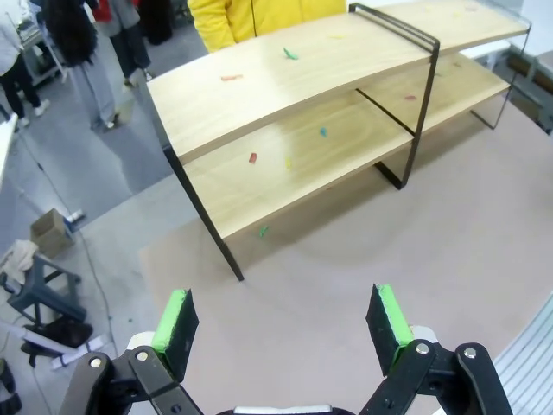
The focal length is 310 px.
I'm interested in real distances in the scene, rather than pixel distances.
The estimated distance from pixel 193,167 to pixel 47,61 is 557 cm.
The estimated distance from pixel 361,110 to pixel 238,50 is 28 cm.
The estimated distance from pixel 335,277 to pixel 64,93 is 422 cm.
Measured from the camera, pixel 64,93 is 320 cm away.
